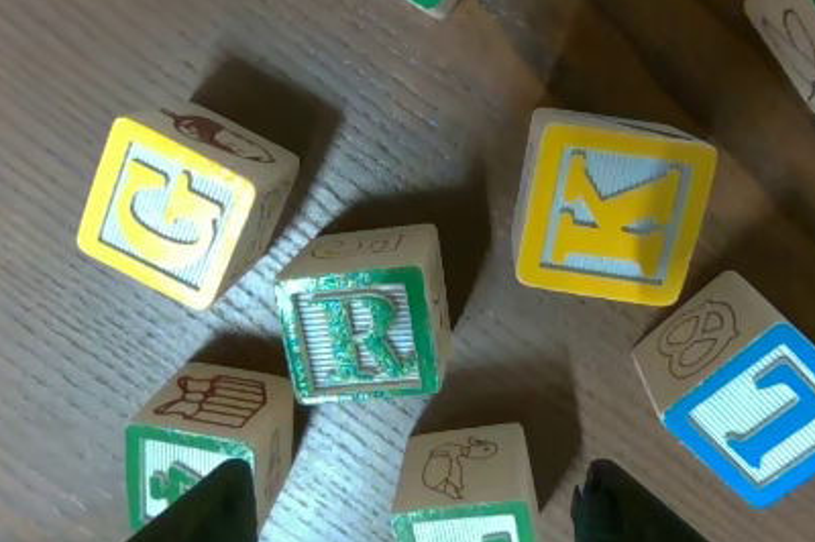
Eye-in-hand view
- From what you can see, is the yellow block at <620, 182> too wide to fit between fingers opened to 6.2cm?
= no
- Which side is the green-lettered cube at <216, 416> on compared to the plain wooden cube at <467, 496> in the image, right or left?
= left
- Which way sideways should the yellow block at <620, 182> move so that it sits halfway across the photo horizontally?
= left
- In the image, to move the green-lettered cube at <216, 416> to the yellow block at <620, 182>, is the direction down or up?
= up
- with the yellow block at <620, 182> as reference, is the plain wooden cube at <467, 496> up or down in the image
= down
